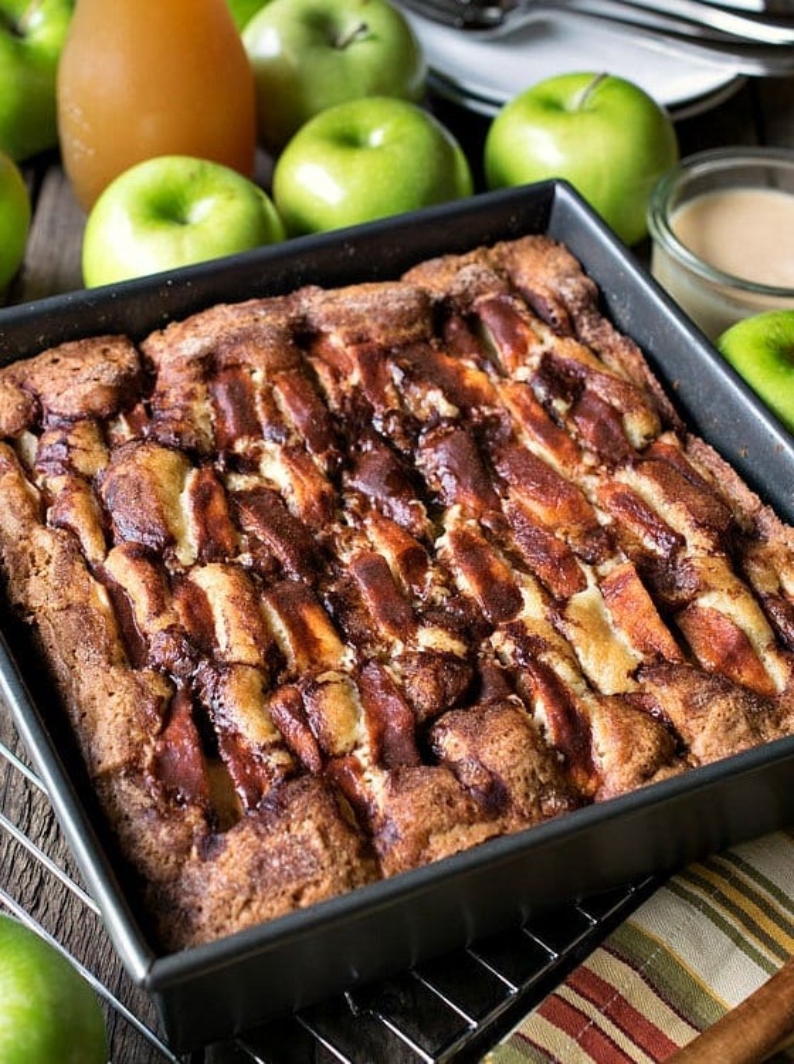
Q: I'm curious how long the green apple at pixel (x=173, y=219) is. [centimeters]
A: 7.3
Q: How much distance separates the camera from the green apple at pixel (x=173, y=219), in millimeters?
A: 856
